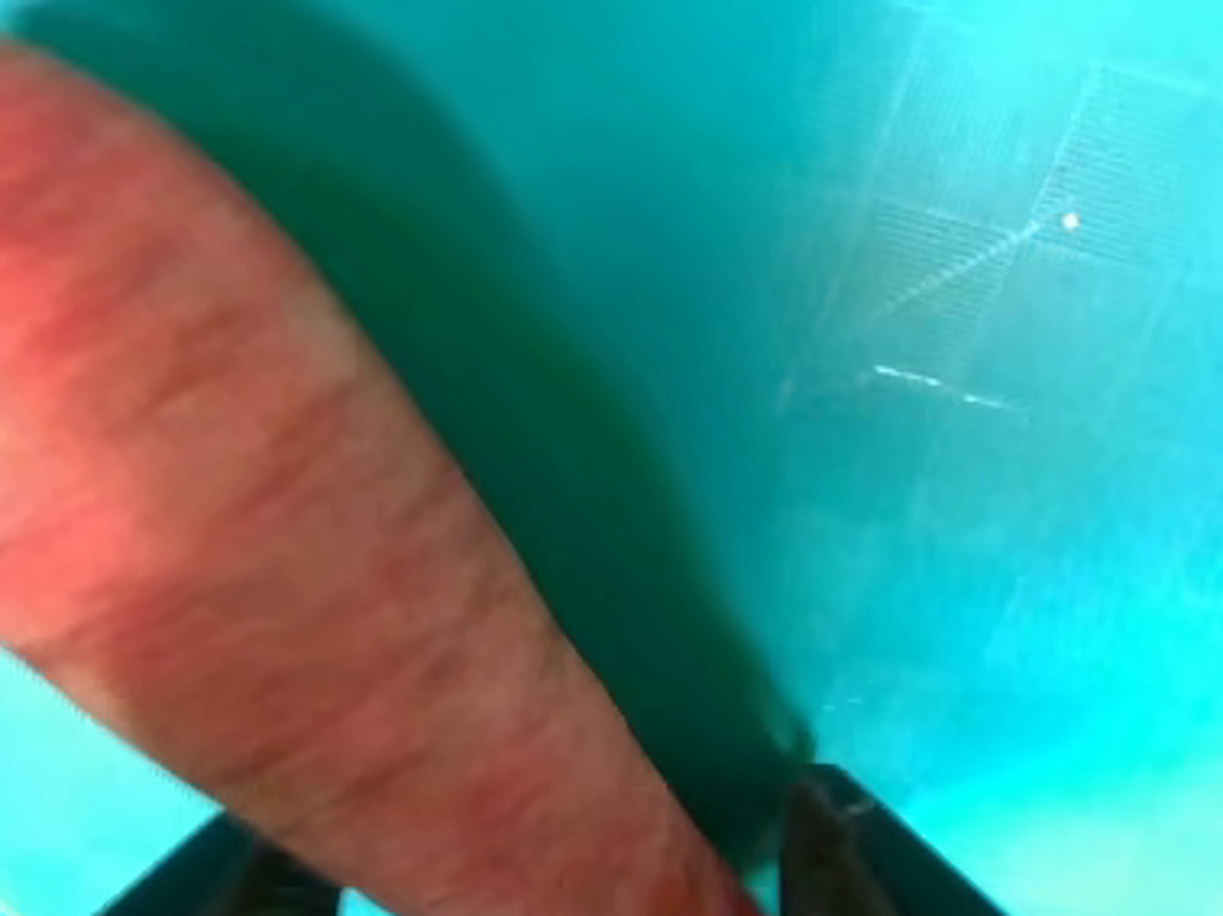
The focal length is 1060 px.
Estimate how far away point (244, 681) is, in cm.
6.4
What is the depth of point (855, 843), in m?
0.08
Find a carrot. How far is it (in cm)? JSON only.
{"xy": [176, 500], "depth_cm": 6.0}
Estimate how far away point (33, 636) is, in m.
0.06
